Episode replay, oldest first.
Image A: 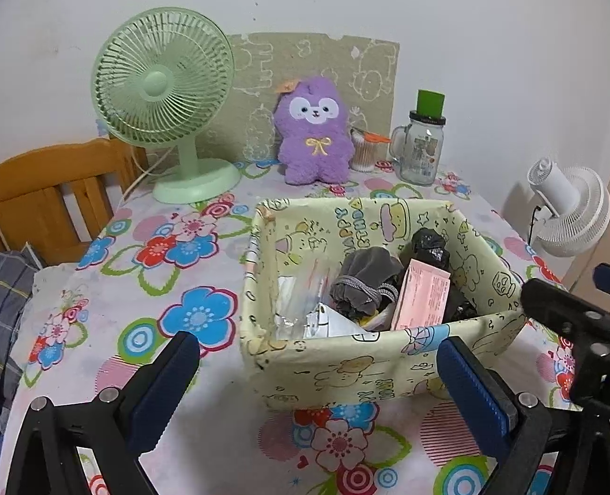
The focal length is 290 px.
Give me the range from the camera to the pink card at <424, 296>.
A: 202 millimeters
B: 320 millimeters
A
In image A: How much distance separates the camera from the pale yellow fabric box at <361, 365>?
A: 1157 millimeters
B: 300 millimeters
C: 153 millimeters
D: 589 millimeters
C
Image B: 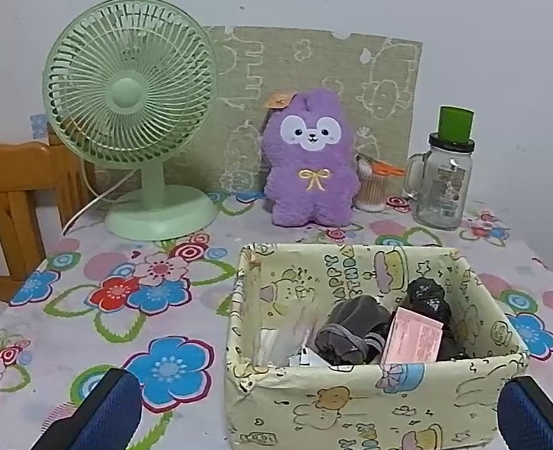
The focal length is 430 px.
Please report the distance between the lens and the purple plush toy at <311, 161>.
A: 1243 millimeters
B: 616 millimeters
B
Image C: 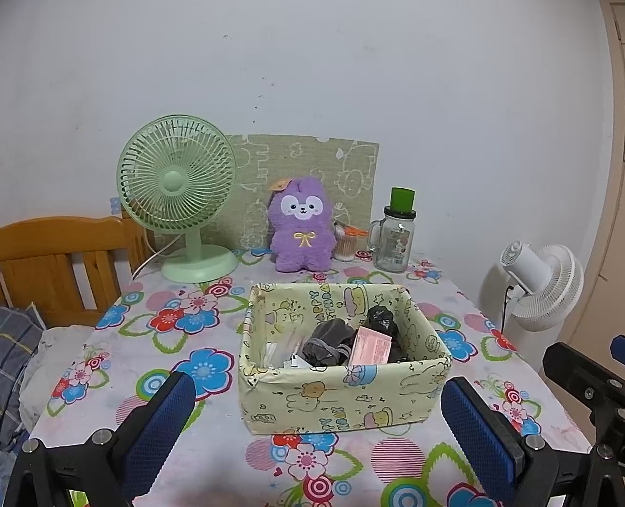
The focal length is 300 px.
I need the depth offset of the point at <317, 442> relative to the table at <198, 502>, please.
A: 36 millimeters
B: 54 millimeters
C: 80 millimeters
C
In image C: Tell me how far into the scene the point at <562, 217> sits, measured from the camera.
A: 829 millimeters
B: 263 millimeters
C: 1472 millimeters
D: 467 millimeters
A
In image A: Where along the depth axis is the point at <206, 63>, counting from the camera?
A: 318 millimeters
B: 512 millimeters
A
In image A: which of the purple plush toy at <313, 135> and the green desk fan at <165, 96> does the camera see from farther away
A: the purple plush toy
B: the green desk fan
A
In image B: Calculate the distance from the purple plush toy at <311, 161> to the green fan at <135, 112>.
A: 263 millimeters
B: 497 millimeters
A
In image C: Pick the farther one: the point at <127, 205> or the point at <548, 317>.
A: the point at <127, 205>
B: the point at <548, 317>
B
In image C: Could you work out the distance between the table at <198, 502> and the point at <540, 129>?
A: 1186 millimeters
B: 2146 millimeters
A
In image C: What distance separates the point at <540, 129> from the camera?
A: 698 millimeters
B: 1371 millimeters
A
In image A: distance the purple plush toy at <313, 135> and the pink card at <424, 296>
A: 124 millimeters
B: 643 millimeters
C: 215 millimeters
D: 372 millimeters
D
